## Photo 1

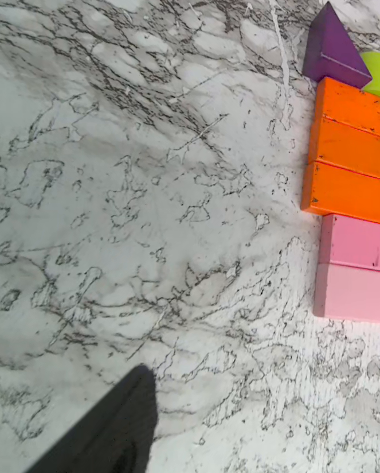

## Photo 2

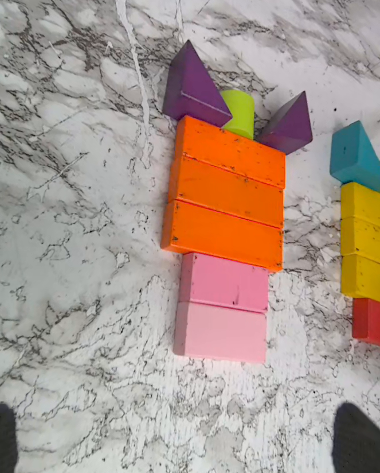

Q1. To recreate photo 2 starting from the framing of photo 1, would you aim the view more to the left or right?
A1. Right

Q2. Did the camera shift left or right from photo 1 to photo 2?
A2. Right

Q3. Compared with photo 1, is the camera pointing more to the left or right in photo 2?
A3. Right

